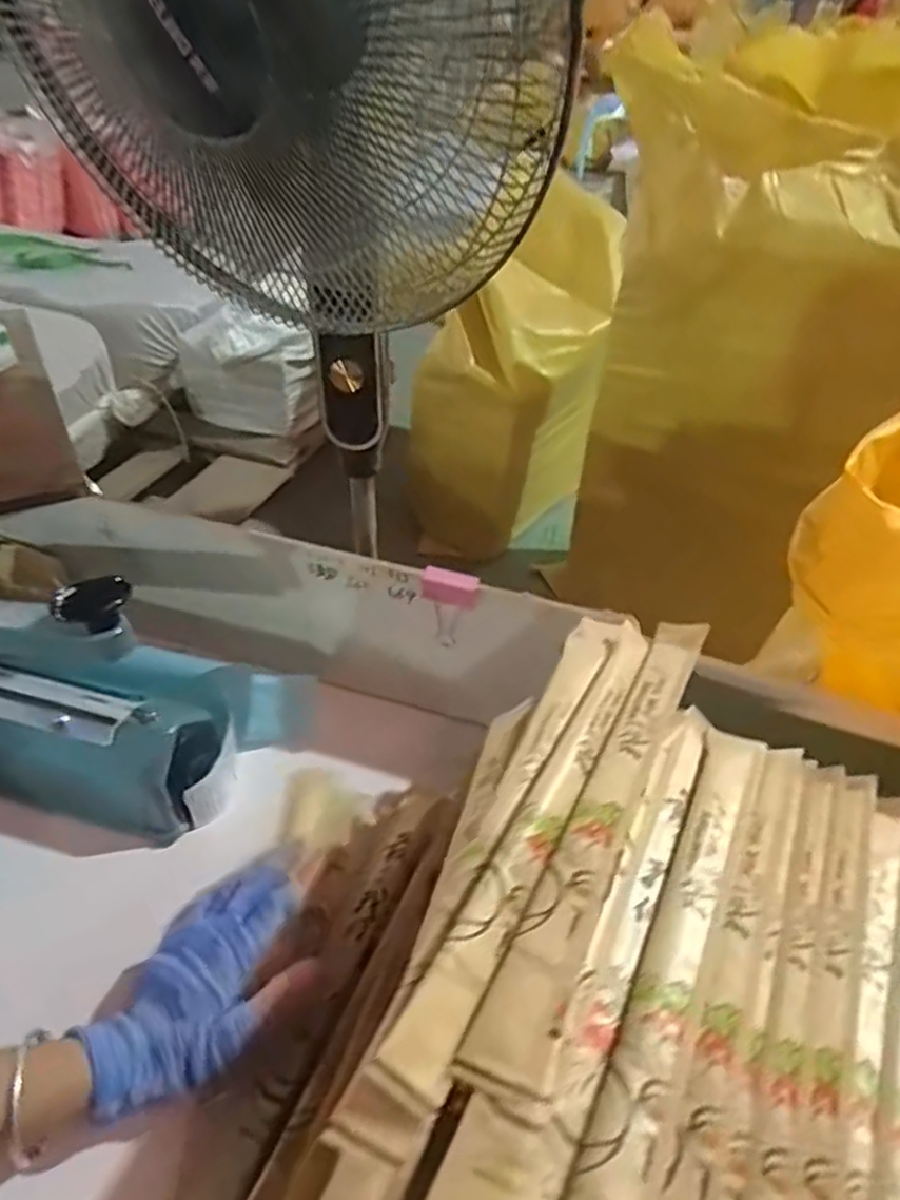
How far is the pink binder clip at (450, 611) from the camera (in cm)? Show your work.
Endpoints: (447, 569), (447, 647)
Physical size ≈ 5.8 cm
Size in pixels = 647 - 569 = 78 px
Focal length ≈ 730 px
Distance from the camera = focal length * physical size / size in pixels = 730 * 5.8 / 78 = 54.3 cm
